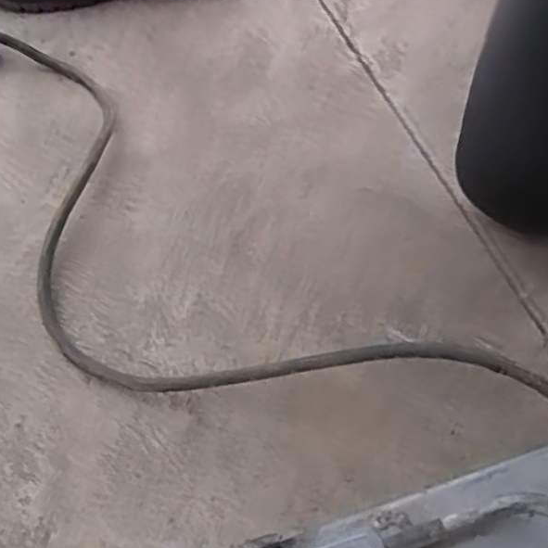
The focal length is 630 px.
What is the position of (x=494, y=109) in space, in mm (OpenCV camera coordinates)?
(154, -114, 482)

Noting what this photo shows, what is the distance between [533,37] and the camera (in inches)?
18.22

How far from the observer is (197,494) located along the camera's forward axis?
1.262 ft

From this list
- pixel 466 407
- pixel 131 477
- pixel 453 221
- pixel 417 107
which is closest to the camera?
pixel 131 477

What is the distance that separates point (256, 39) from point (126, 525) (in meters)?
0.491

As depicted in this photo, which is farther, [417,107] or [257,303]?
[417,107]

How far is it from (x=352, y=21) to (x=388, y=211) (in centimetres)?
25.6

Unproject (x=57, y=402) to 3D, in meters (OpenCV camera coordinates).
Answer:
(-0.148, 0.088, 0.411)

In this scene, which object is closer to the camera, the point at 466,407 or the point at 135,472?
the point at 135,472

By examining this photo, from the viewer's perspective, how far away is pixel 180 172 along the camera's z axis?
1.786ft

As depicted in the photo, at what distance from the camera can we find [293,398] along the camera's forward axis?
1.414 ft

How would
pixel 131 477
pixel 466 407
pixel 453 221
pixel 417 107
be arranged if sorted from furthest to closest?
pixel 417 107
pixel 453 221
pixel 466 407
pixel 131 477

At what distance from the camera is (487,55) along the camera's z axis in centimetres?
48.7

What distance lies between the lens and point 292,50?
65.4 cm

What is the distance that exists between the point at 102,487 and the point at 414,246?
0.982 feet

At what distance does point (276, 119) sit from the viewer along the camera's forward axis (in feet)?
1.933

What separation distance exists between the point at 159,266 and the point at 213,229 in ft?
0.186

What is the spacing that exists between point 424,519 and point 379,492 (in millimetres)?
97

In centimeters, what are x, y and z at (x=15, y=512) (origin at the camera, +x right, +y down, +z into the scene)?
(-16.1, 14.8, 36.6)

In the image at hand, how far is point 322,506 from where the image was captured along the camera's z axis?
0.388 meters

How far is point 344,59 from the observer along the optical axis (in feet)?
2.140

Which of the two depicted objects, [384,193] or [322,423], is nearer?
[322,423]

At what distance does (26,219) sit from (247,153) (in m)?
0.196
